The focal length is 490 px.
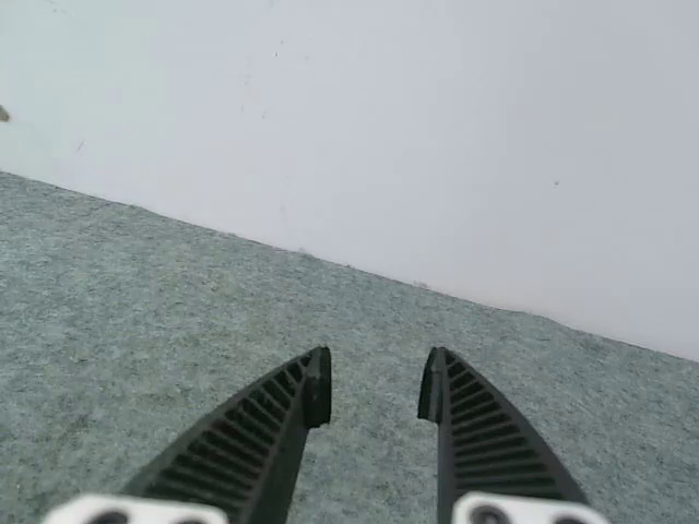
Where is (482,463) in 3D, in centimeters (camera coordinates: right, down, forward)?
(2.4, 3.8, 9.4)

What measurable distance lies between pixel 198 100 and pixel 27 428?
0.310m

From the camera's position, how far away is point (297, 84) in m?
0.430

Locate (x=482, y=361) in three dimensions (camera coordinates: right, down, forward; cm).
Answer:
(10.1, 8.1, 40.1)

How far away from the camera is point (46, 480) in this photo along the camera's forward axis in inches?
9.31

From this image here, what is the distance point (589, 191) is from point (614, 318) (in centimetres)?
13.7

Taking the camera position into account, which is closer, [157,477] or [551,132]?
[157,477]

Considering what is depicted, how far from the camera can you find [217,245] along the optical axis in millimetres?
481

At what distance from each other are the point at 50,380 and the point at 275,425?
0.815 feet

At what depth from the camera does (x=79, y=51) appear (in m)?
0.459

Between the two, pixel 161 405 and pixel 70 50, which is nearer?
pixel 161 405

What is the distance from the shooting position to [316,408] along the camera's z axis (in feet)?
0.381

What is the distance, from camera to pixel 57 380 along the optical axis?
0.943 ft

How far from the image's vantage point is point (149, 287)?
0.392 m

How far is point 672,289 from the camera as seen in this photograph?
1.472 ft

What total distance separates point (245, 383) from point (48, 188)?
1.170 ft

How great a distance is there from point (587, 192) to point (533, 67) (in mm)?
115

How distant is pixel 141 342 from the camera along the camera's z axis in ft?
1.096

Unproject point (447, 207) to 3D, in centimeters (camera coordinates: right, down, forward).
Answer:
(8.2, -5.1, 45.4)

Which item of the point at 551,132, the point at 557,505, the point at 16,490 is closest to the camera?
the point at 557,505

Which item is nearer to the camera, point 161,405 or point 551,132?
point 161,405

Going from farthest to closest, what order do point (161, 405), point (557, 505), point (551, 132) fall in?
point (551, 132)
point (161, 405)
point (557, 505)

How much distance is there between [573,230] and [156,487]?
0.431 meters
